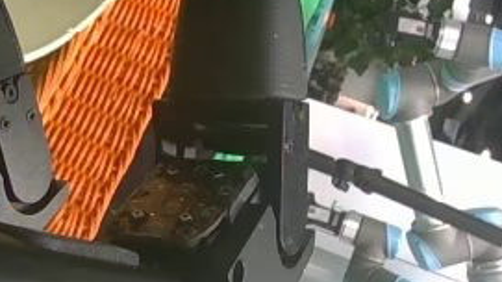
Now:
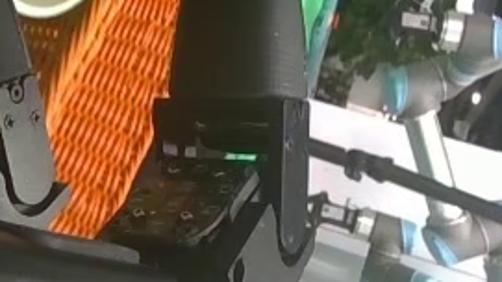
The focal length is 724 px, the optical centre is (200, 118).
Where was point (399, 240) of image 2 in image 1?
[383, 244]
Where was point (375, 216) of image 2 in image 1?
[360, 219]
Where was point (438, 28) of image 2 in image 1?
[434, 35]
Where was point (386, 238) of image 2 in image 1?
[370, 242]
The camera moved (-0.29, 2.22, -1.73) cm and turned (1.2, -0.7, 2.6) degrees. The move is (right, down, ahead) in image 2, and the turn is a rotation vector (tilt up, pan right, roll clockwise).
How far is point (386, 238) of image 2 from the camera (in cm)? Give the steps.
Match in image 1: (370, 242)
Lens distortion: small
Without the rotation = (370, 242) rotated by (-1.2, 0.7, -2.6) degrees = (386, 250)
Shift in y = 250 - 238 = 12 px
Pixels from centre = 250 - 118 = 132 px
Depth = (focal length * move down - pixels from centre * move ahead) / shift = (724 * 2.22 - 132 * (-1.73)) / 12 = (1607.28 - (-228.36)) / 12 = 1835.64 / 12 = 153.0 cm
